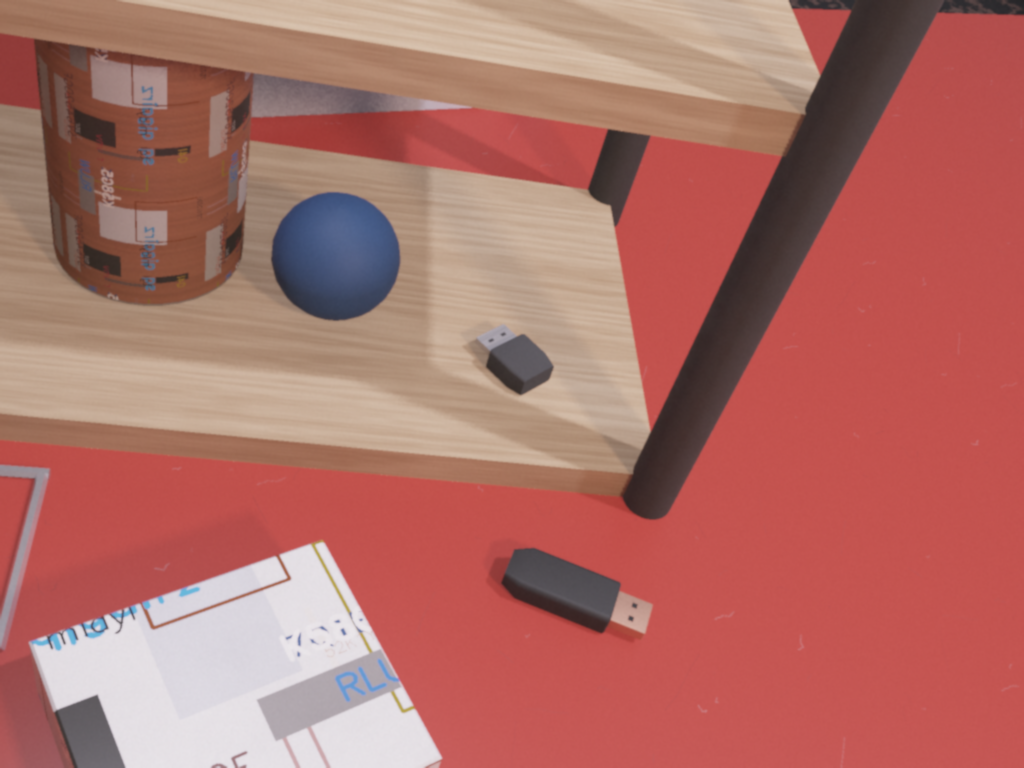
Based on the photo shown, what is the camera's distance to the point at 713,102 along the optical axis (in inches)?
11.28

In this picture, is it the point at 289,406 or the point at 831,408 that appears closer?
the point at 289,406

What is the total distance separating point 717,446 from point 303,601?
18.4cm

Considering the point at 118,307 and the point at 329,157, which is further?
the point at 329,157

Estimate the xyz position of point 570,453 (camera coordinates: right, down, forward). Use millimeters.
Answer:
(20, 24, 398)

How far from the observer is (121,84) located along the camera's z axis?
0.331 metres

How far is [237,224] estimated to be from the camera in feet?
1.313

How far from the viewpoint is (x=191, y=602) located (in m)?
0.311

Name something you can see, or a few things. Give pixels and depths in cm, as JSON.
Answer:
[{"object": "plug", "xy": [574, 593], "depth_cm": 36.3}]

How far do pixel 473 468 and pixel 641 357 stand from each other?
10.3 cm

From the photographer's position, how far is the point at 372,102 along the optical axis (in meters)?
0.527

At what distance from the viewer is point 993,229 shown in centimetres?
58.2

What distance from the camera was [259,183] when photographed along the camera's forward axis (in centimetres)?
46.0

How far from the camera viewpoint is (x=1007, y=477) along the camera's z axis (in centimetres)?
45.9

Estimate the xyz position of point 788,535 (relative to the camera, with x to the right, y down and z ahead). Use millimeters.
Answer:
(100, 55, 413)

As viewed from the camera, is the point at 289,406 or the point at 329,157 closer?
the point at 289,406

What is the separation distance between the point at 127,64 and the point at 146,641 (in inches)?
6.39

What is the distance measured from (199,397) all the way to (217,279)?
4.9 cm
